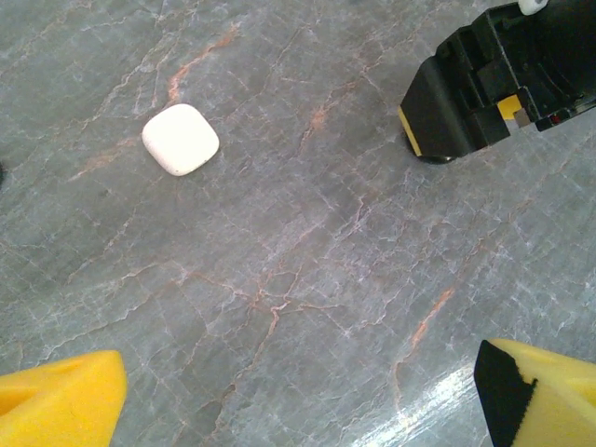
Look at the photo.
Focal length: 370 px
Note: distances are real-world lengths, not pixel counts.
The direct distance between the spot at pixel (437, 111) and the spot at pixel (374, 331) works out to 15.3 cm.
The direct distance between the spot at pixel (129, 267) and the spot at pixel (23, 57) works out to 17.6 cm.
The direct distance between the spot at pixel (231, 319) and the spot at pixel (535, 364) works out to 19.8 cm.
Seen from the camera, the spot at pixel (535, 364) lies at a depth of 7.6 cm.
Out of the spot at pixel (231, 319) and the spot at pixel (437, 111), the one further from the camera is the spot at pixel (231, 319).
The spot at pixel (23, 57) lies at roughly 26.5 cm from the camera.
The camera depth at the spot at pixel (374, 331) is 26.1 cm.
